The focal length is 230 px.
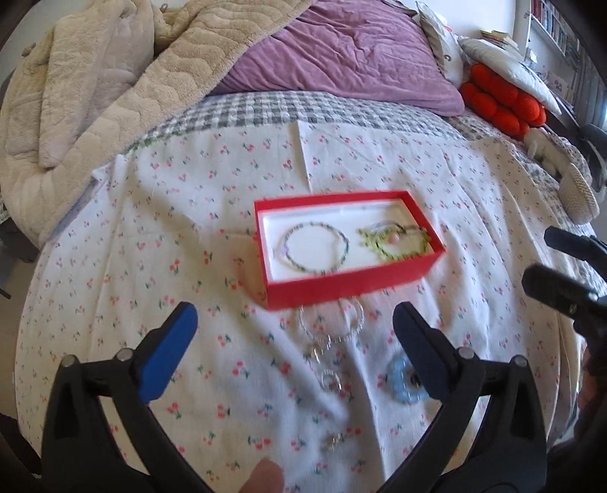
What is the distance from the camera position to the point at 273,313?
0.214 m

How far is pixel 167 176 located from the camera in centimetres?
30.5

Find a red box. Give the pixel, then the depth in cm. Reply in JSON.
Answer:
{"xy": [355, 286], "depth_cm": 20.7}

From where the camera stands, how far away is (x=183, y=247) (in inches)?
9.59

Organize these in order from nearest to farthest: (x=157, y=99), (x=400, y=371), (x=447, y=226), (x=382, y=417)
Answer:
(x=382, y=417) → (x=400, y=371) → (x=447, y=226) → (x=157, y=99)

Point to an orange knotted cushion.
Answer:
[501, 102]

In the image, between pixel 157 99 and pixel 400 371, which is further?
pixel 157 99

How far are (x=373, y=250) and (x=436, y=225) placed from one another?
0.133m

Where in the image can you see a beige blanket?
(87, 99)

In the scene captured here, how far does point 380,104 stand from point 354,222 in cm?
43.1

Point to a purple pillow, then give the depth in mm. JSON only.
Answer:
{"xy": [342, 53], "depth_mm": 461}

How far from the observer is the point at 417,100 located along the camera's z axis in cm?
51.8

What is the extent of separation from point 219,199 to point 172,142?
5.90 inches

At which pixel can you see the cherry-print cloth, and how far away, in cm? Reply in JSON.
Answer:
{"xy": [152, 235], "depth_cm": 25.5}

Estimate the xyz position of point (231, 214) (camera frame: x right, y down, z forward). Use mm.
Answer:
(-74, -29, 274)

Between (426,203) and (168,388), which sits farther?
(426,203)

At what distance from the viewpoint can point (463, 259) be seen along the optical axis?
0.804 ft

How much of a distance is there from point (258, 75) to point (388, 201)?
1.453 feet

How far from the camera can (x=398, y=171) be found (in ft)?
1.127

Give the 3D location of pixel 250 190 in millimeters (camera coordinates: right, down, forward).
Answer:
(-56, -63, 298)

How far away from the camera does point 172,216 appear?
25.7 cm

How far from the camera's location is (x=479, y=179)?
35.5 cm

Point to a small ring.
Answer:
[331,380]
